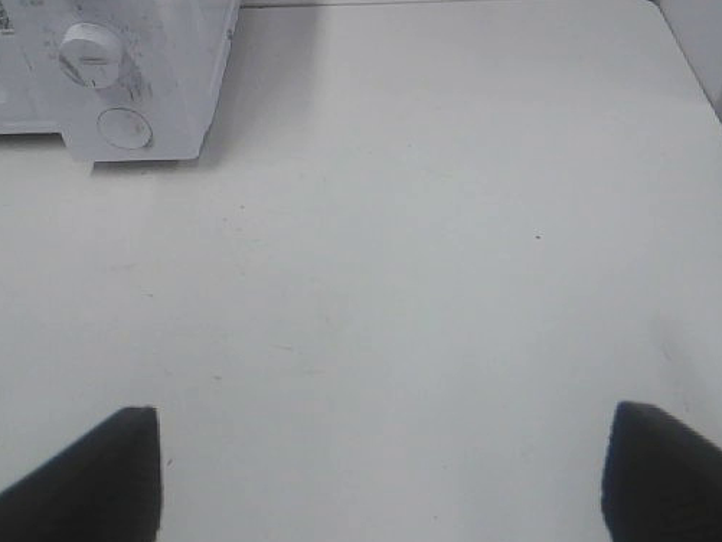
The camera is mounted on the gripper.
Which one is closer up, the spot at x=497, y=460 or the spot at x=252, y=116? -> spot at x=497, y=460
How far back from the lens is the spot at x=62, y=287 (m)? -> 0.474
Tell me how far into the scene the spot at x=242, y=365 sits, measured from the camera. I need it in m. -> 0.426
